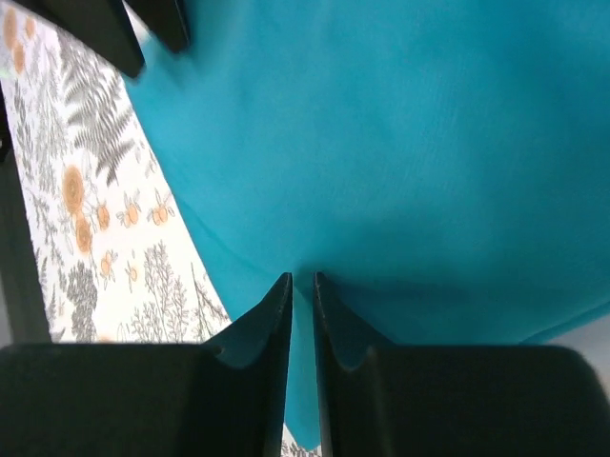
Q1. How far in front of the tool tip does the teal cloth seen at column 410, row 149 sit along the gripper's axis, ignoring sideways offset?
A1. Looks like 2.1 cm.

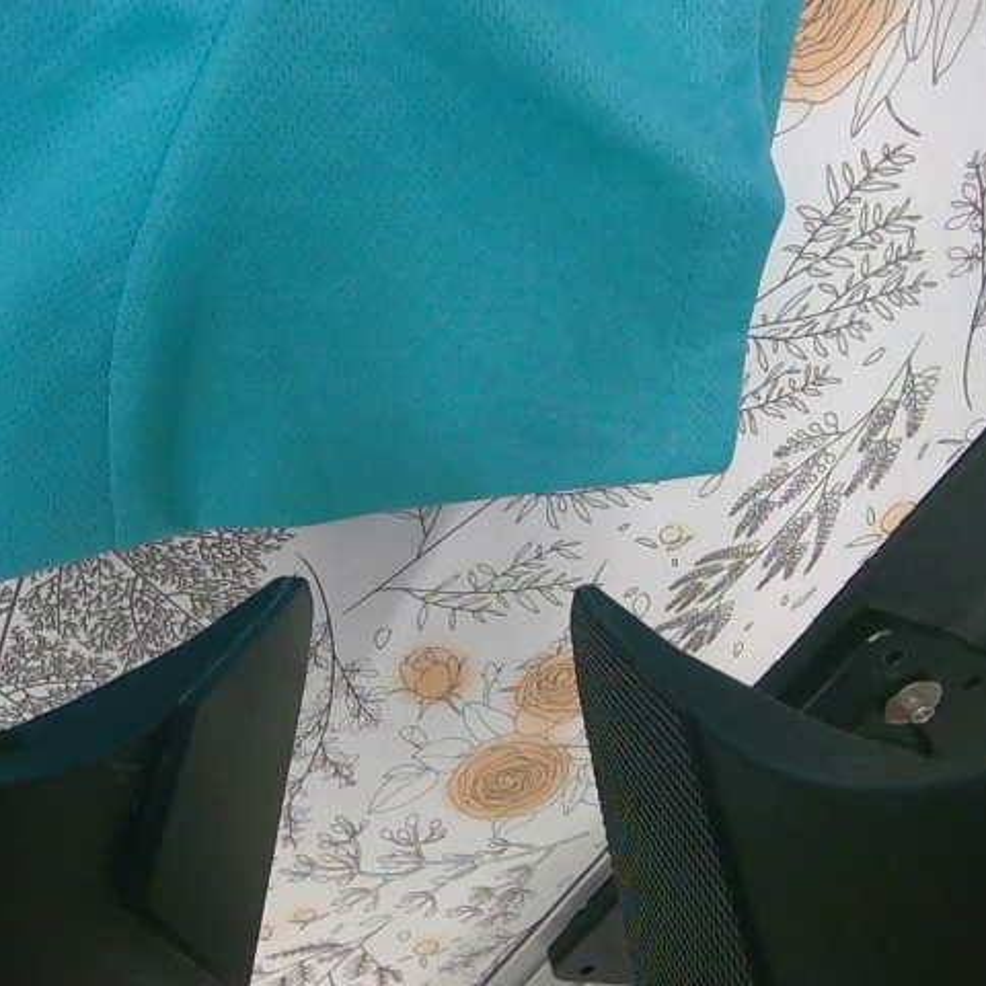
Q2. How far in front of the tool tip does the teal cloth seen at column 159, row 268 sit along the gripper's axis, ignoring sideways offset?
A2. Looks like 3.8 cm.

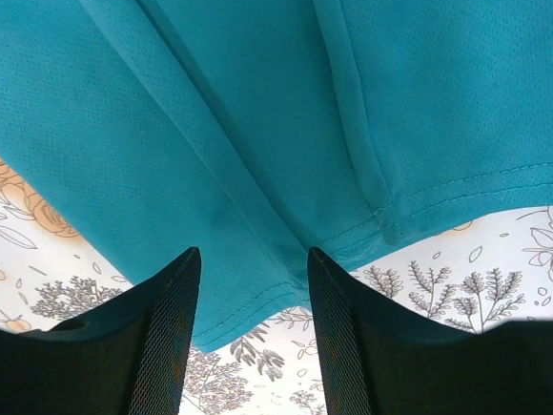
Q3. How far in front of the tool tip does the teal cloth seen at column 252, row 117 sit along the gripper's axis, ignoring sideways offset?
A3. Looks like 2.9 cm.

